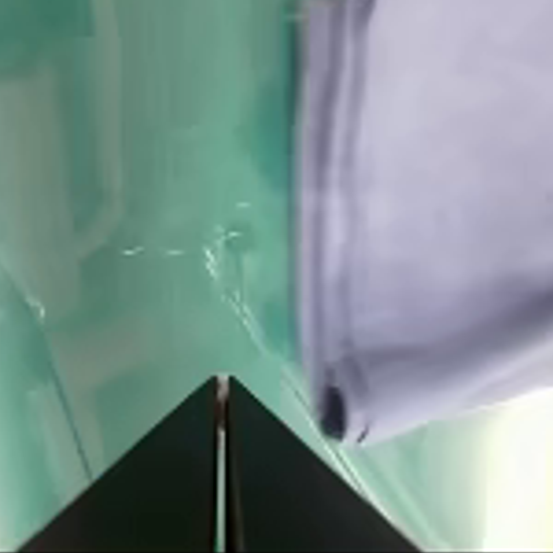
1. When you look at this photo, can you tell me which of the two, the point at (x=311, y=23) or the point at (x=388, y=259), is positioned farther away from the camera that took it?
point at (x=388, y=259)
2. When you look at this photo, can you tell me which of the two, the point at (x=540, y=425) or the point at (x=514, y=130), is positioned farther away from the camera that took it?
point at (x=540, y=425)
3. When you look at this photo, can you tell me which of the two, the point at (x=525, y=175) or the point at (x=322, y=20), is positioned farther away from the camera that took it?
point at (x=525, y=175)
